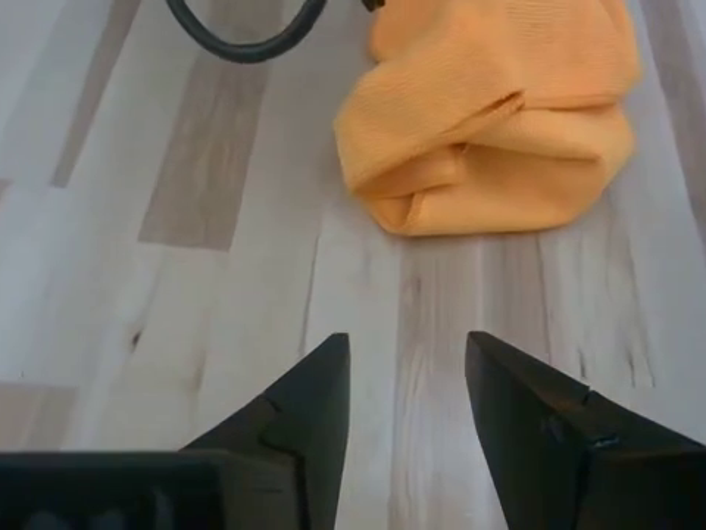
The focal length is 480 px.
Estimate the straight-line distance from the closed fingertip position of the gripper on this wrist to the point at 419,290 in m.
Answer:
0.133

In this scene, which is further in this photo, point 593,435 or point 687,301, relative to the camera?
point 687,301

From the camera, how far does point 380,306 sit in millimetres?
235

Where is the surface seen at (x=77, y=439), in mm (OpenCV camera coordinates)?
(-115, 73, 198)

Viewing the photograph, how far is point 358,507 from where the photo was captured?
0.196 m

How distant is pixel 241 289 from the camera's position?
23.2 cm

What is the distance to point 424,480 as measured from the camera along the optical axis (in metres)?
0.203

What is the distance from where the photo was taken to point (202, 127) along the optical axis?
0.270 meters

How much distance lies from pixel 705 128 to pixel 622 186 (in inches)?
3.42

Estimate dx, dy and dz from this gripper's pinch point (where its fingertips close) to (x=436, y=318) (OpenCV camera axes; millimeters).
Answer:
(28, 7, 126)

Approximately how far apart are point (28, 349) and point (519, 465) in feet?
0.717

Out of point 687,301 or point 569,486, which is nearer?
point 569,486

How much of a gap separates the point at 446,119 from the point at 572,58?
94 mm

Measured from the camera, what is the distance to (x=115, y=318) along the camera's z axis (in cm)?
22.1

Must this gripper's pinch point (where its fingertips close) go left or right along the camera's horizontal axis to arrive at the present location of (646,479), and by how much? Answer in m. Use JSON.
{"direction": "right", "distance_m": 0.017}

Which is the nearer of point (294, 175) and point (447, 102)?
point (447, 102)

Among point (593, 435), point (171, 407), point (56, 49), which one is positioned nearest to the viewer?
point (593, 435)

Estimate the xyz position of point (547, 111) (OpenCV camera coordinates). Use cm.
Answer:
(10.1, -8.0, 24.4)

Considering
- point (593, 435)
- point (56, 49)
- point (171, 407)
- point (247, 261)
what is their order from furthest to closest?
point (56, 49) > point (247, 261) > point (171, 407) > point (593, 435)

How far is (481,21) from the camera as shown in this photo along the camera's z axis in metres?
0.221

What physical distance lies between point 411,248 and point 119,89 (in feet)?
0.628

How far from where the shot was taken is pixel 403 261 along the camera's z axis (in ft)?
0.809

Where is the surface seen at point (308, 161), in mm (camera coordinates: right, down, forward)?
(-25, -58, 267)

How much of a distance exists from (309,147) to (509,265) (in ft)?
0.421

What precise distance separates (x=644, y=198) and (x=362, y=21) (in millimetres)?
212

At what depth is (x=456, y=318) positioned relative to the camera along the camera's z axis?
0.773ft

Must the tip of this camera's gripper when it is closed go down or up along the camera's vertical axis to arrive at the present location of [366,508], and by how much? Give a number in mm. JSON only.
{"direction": "down", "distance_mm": 82}
